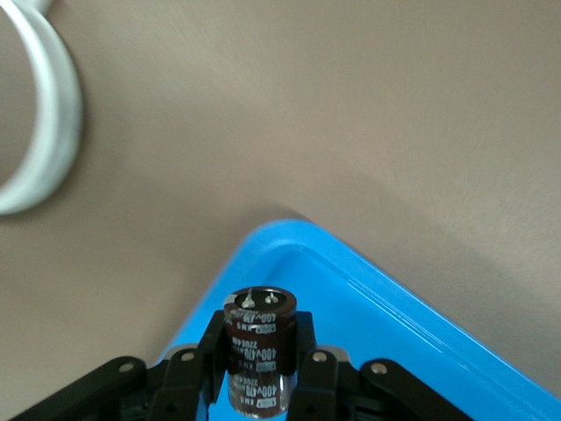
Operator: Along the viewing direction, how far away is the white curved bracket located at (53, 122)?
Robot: That's 0.218 m.
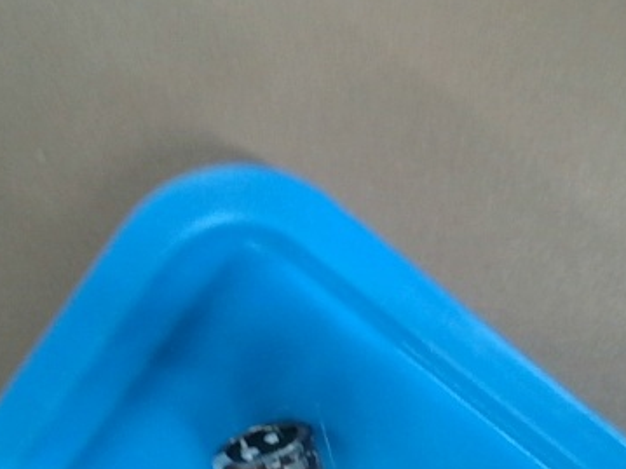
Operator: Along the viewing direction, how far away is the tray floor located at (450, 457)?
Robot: That's 0.206 m.
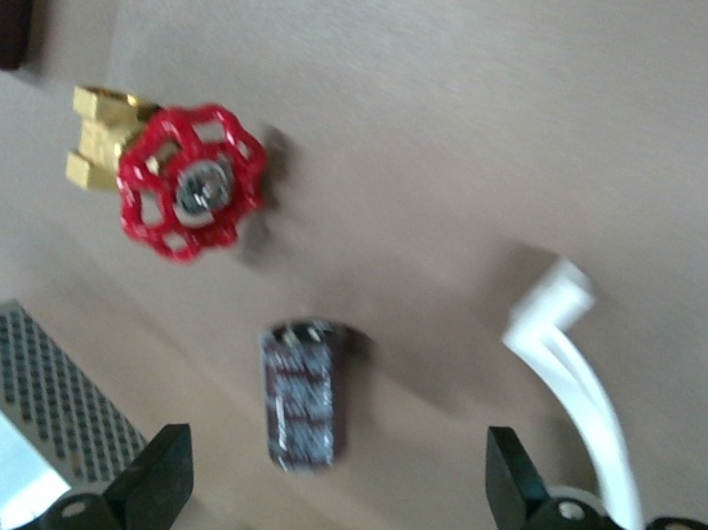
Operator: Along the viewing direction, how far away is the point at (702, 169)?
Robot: That's 0.135 m.
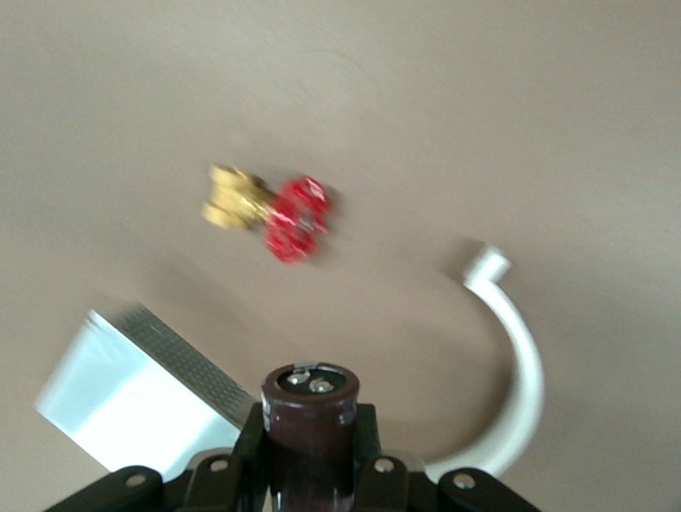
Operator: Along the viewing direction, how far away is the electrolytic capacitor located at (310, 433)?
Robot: That's 0.127 m.
